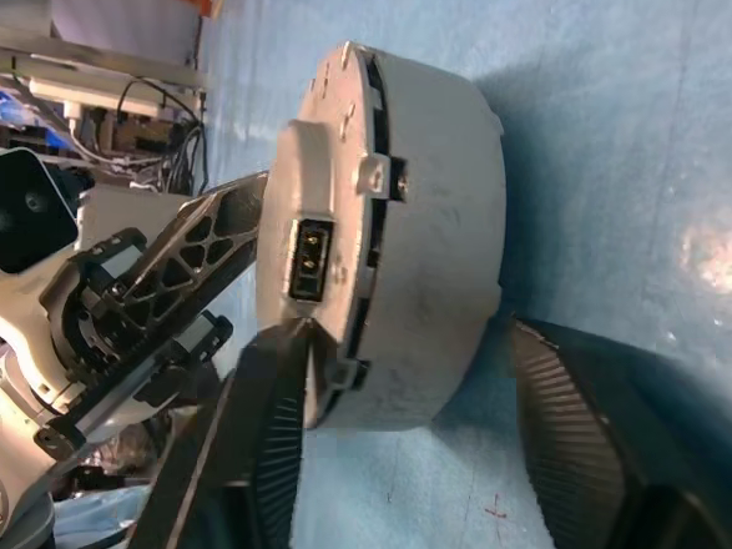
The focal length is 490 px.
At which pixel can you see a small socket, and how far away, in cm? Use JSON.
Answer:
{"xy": [309, 261], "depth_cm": 10.0}

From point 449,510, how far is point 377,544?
45 millimetres

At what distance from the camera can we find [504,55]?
0.119m

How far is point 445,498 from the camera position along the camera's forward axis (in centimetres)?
12.3

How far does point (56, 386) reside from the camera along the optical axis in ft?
0.526

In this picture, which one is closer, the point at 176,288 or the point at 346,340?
the point at 346,340

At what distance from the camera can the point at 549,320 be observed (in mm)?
95

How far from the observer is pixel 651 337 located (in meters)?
0.080

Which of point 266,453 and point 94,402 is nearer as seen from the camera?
point 266,453

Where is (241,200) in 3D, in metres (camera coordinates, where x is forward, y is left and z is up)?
(0.144, 0.037, 0.022)

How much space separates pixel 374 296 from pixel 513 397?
0.128ft

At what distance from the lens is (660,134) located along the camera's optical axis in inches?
3.21

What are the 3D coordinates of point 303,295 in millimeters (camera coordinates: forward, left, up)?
(101, 13, -4)

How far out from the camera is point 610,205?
89 millimetres

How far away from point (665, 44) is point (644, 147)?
1.7cm

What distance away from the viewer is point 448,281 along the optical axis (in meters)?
0.093

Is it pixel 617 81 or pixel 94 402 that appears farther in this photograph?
pixel 94 402

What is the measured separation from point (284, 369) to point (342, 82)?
62mm
